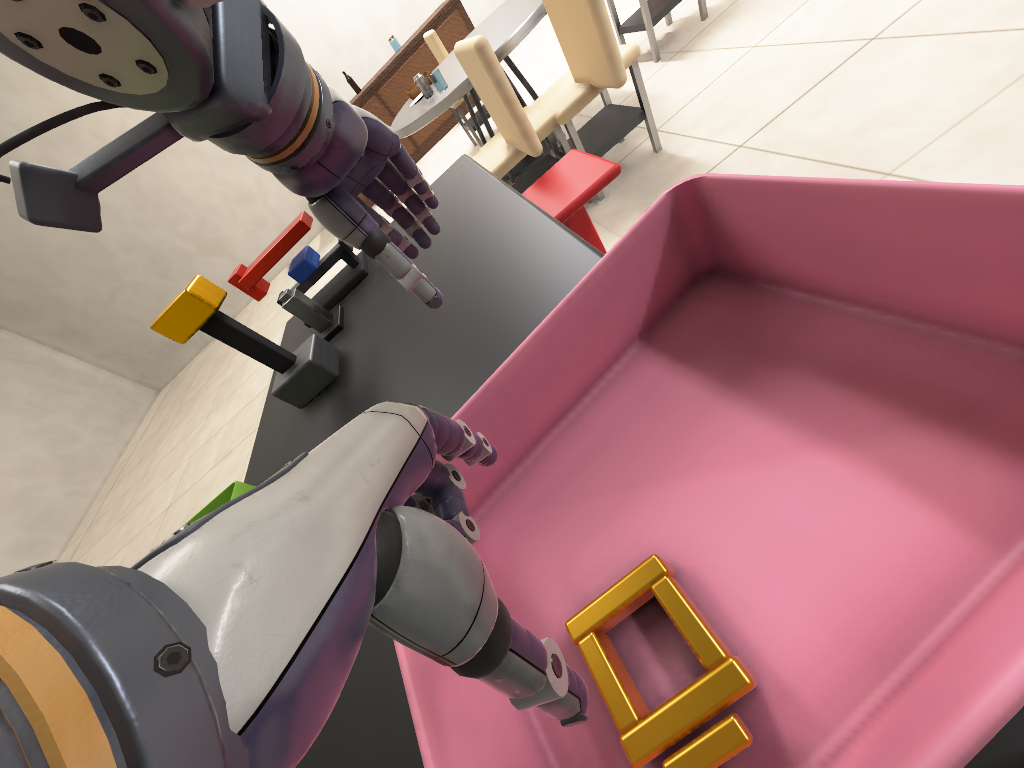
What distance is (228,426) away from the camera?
11.559 ft

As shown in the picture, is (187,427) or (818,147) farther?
(187,427)

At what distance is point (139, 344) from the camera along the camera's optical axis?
6351mm

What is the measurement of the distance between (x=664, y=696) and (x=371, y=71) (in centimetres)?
706.5

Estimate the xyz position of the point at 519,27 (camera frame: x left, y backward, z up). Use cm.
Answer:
(-3.7, -177.8, 175.7)

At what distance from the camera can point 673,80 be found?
2170 millimetres

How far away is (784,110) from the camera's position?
5.002ft

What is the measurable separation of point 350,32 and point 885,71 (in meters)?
6.110

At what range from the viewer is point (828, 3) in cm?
172.7

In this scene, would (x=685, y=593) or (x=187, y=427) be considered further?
(x=187, y=427)

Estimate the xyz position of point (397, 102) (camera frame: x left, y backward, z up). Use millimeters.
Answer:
(1385, -4363, 3405)

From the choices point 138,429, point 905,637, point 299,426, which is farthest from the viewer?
point 138,429

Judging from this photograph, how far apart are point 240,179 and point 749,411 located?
7.327 metres

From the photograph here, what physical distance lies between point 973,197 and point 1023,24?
1.935 meters

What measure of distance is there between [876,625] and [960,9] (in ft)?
7.555

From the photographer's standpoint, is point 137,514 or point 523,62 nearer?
point 137,514

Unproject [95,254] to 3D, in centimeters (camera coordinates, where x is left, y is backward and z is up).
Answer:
(624.8, -541.1, 194.3)

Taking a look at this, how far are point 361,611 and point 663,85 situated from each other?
9.827 feet

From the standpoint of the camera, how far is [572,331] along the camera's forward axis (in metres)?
0.370

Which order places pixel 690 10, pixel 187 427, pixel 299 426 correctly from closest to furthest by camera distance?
pixel 299 426 < pixel 690 10 < pixel 187 427

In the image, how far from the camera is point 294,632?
60mm

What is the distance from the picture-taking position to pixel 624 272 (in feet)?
1.203

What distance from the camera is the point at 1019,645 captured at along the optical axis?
0.412 ft
